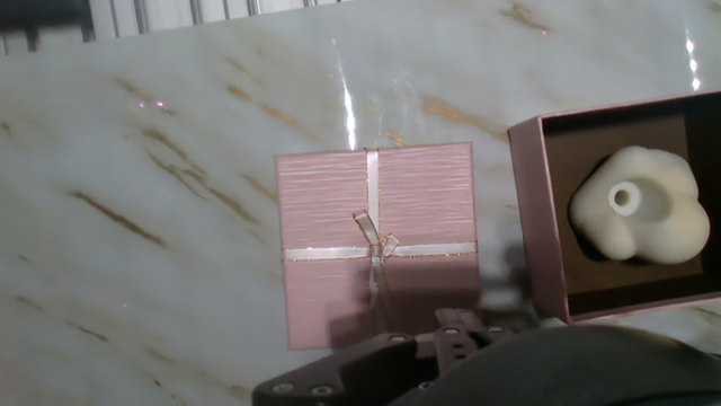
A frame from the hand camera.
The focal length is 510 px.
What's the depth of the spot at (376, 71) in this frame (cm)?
Roughly 41.3 cm from the viewpoint.

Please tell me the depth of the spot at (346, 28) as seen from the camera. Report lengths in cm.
It's about 41.1 cm away.

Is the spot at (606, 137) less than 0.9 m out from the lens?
yes

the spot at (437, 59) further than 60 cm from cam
no

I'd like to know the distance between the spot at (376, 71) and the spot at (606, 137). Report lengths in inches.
I'd say 7.6 in.

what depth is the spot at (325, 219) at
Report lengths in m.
Around 0.417 m.

